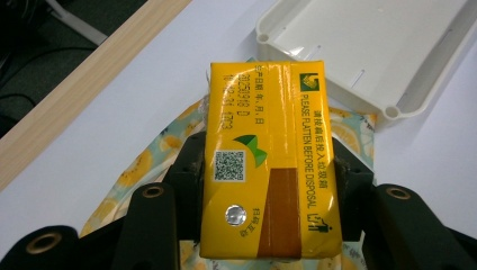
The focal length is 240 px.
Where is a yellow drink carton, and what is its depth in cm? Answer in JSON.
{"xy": [271, 156], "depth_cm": 8.0}
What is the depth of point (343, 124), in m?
0.243
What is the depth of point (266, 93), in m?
0.088
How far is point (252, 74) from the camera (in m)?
0.091
